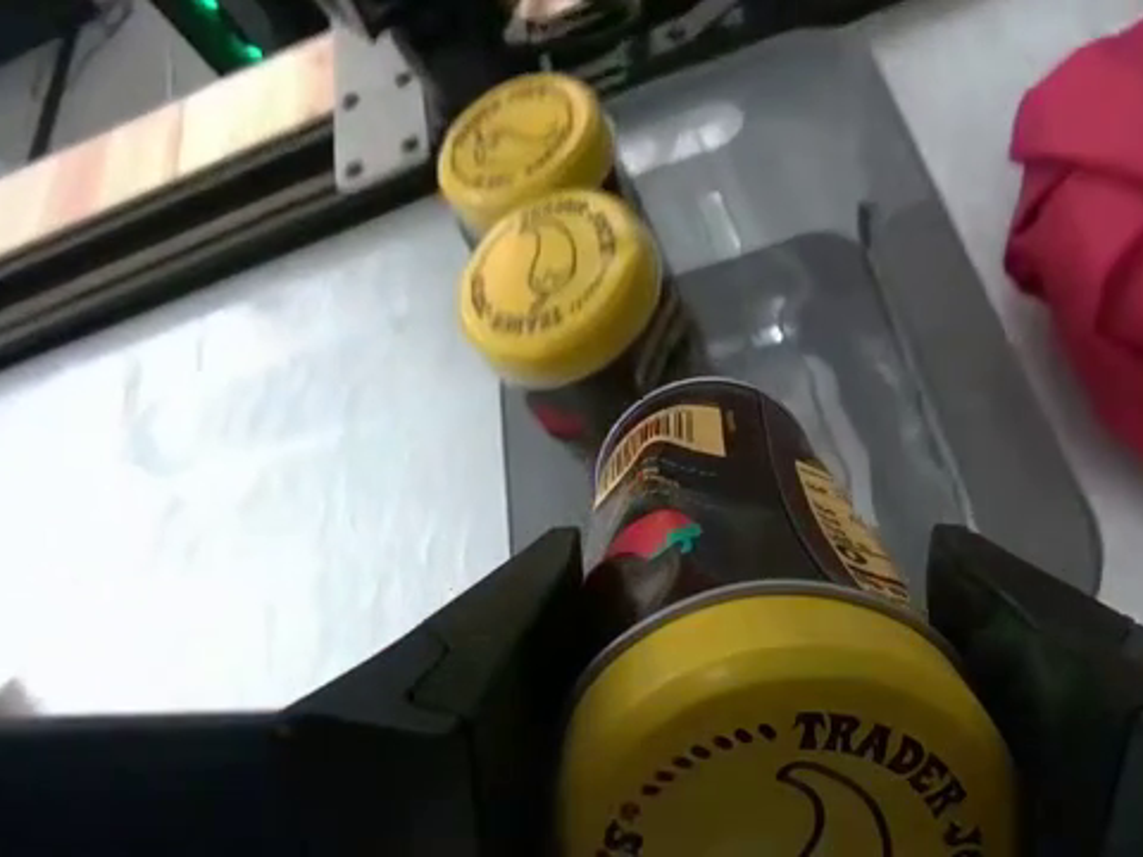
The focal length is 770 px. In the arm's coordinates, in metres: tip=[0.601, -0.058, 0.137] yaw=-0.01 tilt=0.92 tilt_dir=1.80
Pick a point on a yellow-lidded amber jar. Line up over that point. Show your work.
Yellow-lidded amber jar: pixel (729, 510)
Where the gripper would land: (757, 569)
Offset right in the image ≈ 0.001 m
Offset up in the image ≈ 0.000 m
Image right, in the arm's axes = (cos(yaw), sin(yaw)) = (cos(-0.01), sin(-0.01)) = (1.000, -0.010)
Image up, in the arm's axes = (-sin(yaw), cos(yaw)) = (0.010, 1.000)
Move = offset right × image right + offset up × image up = 0.001 × (1.000, -0.010) + 0.000 × (0.010, 1.000) = (0.001, 0.000) m
New position = tip + move = (0.601, -0.058) + (0.001, 0.000) = (0.602, -0.058) m
Length of the move = √(0.001² + 0.000²) = 0.001 m
Lined up to begin with (within 0.02 m)? 0.001 < 0.02, so yes
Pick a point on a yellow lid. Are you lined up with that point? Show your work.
Yellow lid: pixel (782, 727)
Where the gripper would land: (757, 569)
Offset right in the image ≈ 0.008 m
Offset up in the image ≈ -0.027 m
Image right, in the arm's axes = (cos(yaw), sin(yaw)) = (cos(-0.01), sin(-0.01)) = (1.000, -0.010)
Image up, in the arm's axes = (-sin(yaw), cos(yaw)) = (0.010, 1.000)
Move = offset right × image right + offset up × image up = 0.008 × (1.000, -0.010) + (-0.027) × (0.010, 1.000) = (0.008, -0.027) m
New position = tip + move = (0.601, -0.058) + (0.008, -0.027) = (0.609, -0.085) m
Length of the move = √(0.008² + (-0.027)²) = 0.028 m
Lined up (within 0.02 m)? 0.028 ≥ 0.02, so no
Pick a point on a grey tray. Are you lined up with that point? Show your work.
Grey tray: pixel (979, 465)
Where the gripper would land: (757, 569)
Offset right in the image ≈ 0.046 m
Offset up in the image ≈ 0.077 m
Image right, in the arm's axes = (cos(yaw), sin(yaw)) = (cos(-0.01), sin(-0.01)) = (1.000, -0.010)
Image up, in the arm's axes = (-sin(yaw), cos(yaw)) = (0.010, 1.000)
Move = offset right × image right + offset up × image up = 0.046 × (1.000, -0.010) + 0.077 × (0.010, 1.000) = (0.047, 0.077) m
New position = tip + move = (0.601, -0.058) + (0.047, 0.077) = (0.648, 0.019) m
Length of the move = √(0.047² + 0.077²) = 0.090 m
Lined up (within 0.02 m)? 0.090 ≥ 0.02, so no
